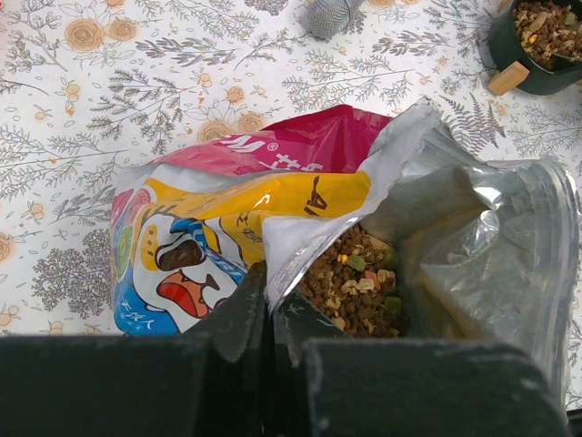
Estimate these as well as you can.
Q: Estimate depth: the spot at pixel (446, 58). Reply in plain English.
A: From the viewpoint of this photo, the spot at pixel (446, 58) is 50.3 centimetres away.
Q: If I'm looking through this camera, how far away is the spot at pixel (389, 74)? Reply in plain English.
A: In this image, the depth of the spot at pixel (389, 74) is roughly 48.2 centimetres.
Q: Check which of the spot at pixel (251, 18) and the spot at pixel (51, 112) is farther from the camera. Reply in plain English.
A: Comparing the spot at pixel (51, 112) and the spot at pixel (251, 18), the more distant object is the spot at pixel (251, 18).
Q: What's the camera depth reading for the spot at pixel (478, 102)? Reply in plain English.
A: Measured from the camera, the spot at pixel (478, 102) is 49.9 centimetres away.
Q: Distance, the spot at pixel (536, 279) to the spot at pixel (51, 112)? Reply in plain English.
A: Between the spot at pixel (536, 279) and the spot at pixel (51, 112), the distance is 44.1 centimetres.
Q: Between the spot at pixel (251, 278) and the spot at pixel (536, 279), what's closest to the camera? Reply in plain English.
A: Weighing the spot at pixel (251, 278) against the spot at pixel (536, 279) for camera distance, the nearer is the spot at pixel (251, 278).
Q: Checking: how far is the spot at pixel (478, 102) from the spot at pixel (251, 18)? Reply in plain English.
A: A string stretched from the spot at pixel (478, 102) to the spot at pixel (251, 18) would measure 29.9 centimetres.
